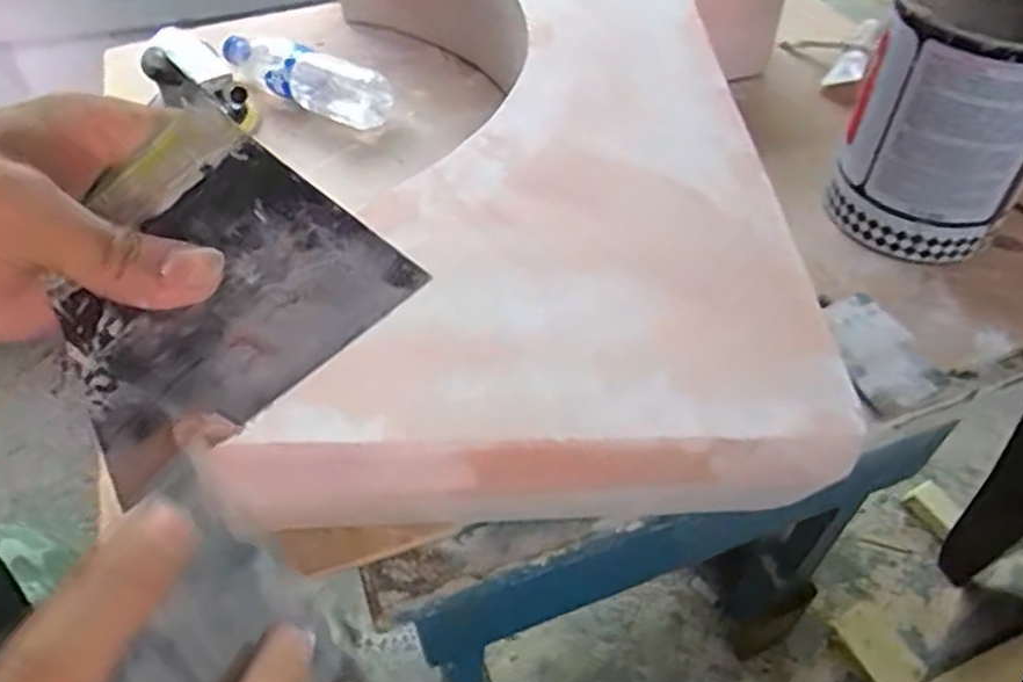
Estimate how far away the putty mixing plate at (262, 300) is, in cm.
24.1
